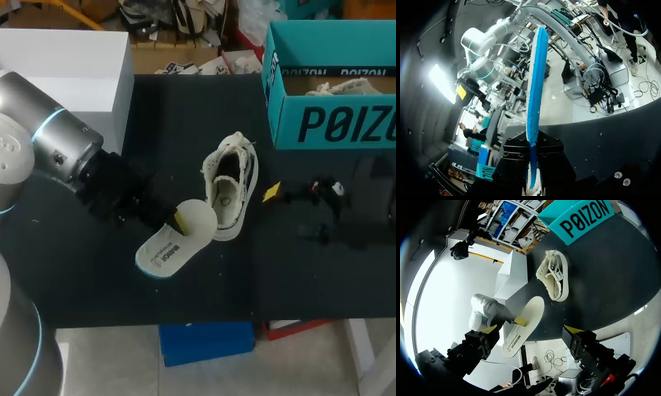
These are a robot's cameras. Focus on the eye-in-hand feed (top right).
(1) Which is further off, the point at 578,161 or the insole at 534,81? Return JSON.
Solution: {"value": "point at 578,161"}
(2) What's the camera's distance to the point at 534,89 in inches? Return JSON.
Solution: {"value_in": 2.6}
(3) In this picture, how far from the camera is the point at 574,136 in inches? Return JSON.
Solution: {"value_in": 7.9}
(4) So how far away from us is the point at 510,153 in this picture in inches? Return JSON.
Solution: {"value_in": 2.8}
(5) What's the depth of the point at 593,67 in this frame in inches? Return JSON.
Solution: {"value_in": 25.8}
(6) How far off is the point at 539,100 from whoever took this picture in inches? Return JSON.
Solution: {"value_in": 2.7}
